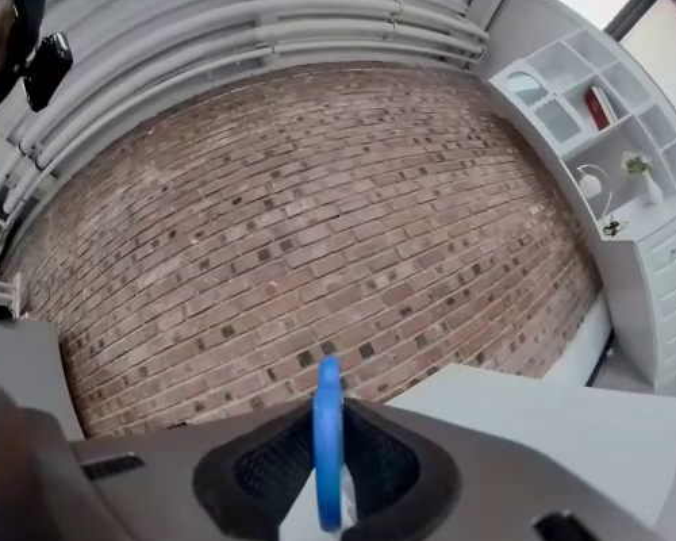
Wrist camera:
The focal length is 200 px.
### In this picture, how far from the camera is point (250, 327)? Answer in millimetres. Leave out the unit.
577

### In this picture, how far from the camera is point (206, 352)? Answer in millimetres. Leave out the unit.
536

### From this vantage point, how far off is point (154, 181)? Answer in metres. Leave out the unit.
0.699

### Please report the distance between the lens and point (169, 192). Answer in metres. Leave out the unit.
0.688

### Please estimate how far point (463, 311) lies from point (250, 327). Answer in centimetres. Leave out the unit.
73.7

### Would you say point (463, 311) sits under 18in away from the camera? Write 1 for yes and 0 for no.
0

